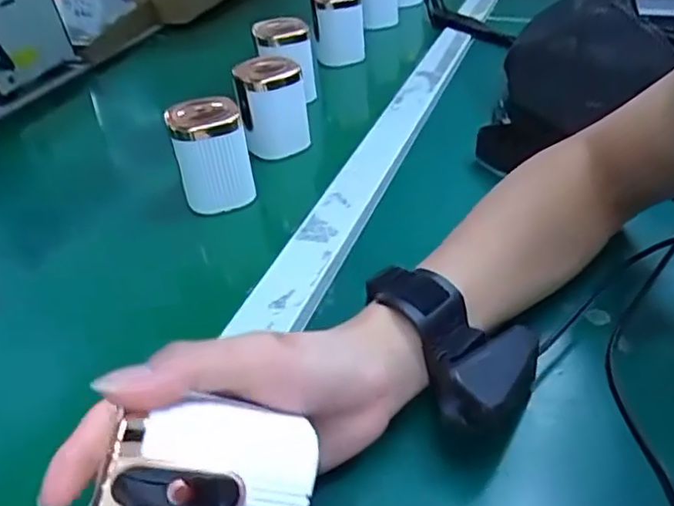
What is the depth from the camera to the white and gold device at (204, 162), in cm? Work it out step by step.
Opposite edges: (197, 98), (225, 213)
Real span across the view ~ 9.1 cm
Span in pixels = sqrt((225 - 197)**2 + (213 - 98)**2) = 118 px
Focal length ~ 600 px
Depth = focal length * real span / span in pixels = 600 * 9.1 / 118 = 46.3 cm
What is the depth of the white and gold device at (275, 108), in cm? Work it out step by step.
Opposite edges: (264, 56), (282, 159)
Real span across the view ~ 9.1 cm
Span in pixels = sqrt((282 - 264)**2 + (159 - 56)**2) = 105 px
Depth = focal length * real span / span in pixels = 600 * 9.1 / 105 = 52.0 cm
